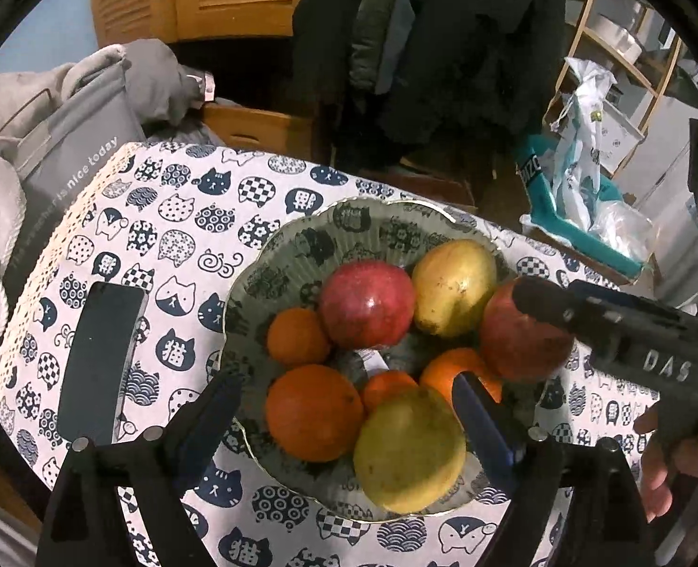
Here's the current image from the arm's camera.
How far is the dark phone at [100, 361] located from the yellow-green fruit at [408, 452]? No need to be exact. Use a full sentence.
The vector from the dark phone at [100, 361] to the yellow-green fruit at [408, 452] has a length of 255 mm.
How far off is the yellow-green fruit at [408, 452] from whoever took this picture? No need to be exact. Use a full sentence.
Seen from the camera, the yellow-green fruit at [408, 452] lies at a depth of 122 mm.
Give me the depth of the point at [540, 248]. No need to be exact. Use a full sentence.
From the viewpoint of this photo, the point at [540, 248] is 286 mm away.
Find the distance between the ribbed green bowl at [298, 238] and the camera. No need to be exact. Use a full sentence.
The ribbed green bowl at [298, 238] is at a depth of 263 mm.
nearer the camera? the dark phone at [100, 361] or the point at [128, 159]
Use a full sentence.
Between the dark phone at [100, 361] and the point at [128, 159], the lens is nearest to the dark phone at [100, 361].
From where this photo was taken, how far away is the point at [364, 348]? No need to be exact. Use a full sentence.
The depth at the point at [364, 348] is 197 mm.
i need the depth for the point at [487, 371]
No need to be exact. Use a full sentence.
The point at [487, 371] appears at a camera distance of 179 mm.
